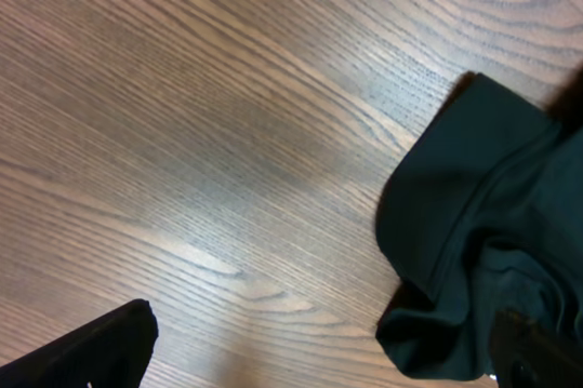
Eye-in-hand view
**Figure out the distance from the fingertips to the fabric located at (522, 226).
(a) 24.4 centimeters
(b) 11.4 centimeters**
a

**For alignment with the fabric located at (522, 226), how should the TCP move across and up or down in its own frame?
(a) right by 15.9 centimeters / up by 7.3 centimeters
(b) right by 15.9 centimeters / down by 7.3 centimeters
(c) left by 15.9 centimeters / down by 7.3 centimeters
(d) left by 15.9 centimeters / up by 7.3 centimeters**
b

